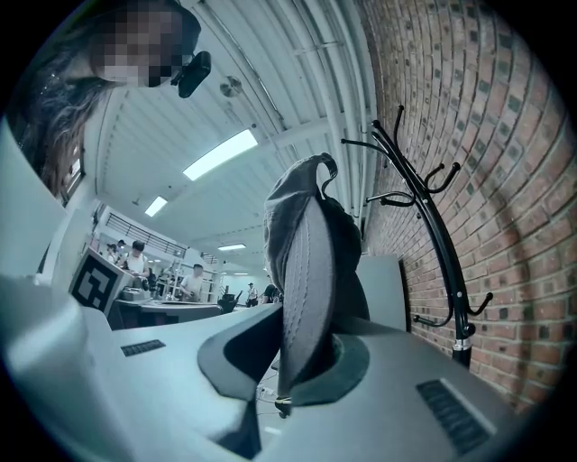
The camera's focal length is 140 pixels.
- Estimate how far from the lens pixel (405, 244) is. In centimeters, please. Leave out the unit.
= 104.3
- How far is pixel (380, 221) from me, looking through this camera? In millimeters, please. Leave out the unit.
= 1763
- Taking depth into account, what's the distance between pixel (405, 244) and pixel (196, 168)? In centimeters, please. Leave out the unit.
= 257.8
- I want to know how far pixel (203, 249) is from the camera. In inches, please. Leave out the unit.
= 162.6
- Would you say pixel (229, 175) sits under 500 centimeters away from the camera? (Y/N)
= Y
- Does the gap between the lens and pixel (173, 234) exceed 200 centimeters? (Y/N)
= Y
